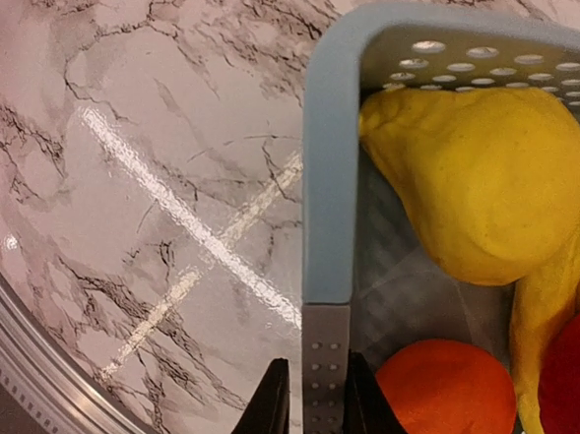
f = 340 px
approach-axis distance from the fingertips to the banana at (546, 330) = 0.8 inches.
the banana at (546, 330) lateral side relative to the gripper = Right.
